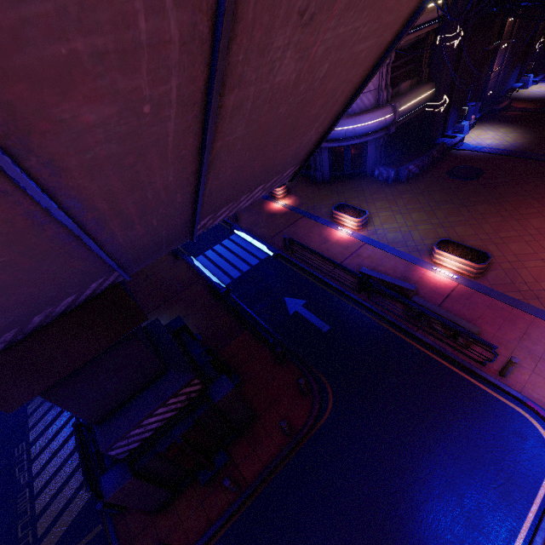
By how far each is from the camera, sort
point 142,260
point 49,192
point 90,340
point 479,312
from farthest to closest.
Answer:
point 479,312 > point 90,340 > point 142,260 > point 49,192

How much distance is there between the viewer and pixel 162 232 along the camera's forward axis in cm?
424

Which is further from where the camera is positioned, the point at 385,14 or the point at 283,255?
the point at 283,255

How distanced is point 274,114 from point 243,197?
7.84ft

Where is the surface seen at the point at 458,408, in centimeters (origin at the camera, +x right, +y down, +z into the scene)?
(624, 455, 913)

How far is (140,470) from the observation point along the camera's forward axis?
288 inches

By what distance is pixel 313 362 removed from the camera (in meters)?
11.3

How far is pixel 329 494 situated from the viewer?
8203 mm

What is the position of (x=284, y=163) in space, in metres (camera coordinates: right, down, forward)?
(0.23, -2.06, 5.12)

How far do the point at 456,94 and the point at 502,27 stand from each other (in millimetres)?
5999

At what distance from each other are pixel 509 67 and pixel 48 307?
3933 centimetres

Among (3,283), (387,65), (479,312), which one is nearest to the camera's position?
(3,283)

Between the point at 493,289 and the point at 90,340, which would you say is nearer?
the point at 90,340

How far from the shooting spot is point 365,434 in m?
9.11

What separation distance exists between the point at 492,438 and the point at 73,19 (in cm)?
1221

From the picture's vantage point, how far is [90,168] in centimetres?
205

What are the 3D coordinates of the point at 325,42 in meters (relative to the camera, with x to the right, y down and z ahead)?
(0.50, -2.15, 2.54)

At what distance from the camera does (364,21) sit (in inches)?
104

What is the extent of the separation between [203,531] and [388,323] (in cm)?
974

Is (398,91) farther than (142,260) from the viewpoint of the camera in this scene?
Yes

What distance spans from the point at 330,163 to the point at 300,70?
19.5 metres

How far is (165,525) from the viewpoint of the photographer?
827 centimetres

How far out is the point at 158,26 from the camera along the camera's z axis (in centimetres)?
145
